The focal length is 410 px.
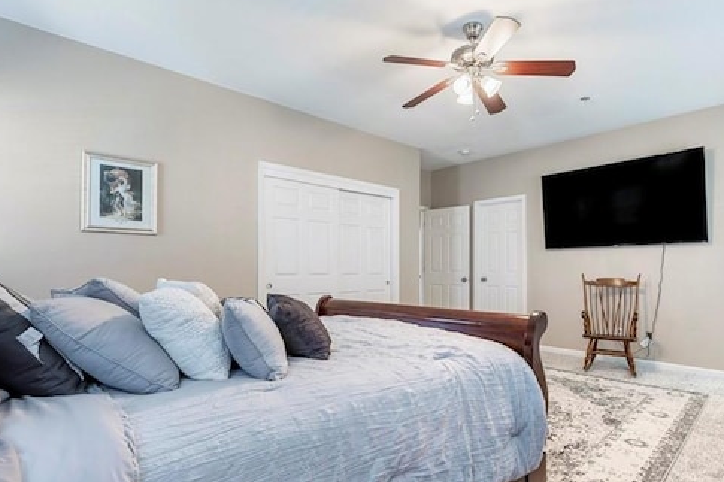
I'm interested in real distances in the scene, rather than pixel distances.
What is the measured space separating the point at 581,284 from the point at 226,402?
15.8ft

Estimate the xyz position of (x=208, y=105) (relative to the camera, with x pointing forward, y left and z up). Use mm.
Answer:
(3651, 1300, 1147)

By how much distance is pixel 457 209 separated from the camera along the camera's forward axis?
610 centimetres

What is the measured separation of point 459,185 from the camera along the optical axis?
6.16 m

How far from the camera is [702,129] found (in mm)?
3997

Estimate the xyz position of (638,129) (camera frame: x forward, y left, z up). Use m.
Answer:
(4.42, -3.08, 1.23)

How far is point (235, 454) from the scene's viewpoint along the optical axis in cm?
88

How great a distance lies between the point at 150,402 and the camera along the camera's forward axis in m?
1.05

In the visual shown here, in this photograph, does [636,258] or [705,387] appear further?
[636,258]

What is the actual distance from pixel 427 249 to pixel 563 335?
2.43m

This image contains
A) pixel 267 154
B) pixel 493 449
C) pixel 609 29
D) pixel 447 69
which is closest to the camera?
pixel 493 449

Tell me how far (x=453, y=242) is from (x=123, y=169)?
4381 millimetres

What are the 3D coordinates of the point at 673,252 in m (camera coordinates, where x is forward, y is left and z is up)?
(4.12, -3.33, -0.13)

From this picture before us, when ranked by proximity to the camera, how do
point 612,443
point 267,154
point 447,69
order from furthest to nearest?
point 267,154
point 447,69
point 612,443

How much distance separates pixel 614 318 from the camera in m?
4.36

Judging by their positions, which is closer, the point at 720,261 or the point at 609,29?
the point at 609,29

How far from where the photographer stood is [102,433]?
79 centimetres

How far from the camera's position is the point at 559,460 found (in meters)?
2.13

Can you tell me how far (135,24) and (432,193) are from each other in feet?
15.1

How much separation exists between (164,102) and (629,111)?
435 centimetres

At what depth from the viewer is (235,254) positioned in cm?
371

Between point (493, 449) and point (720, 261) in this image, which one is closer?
point (493, 449)

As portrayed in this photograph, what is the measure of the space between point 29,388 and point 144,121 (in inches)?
109
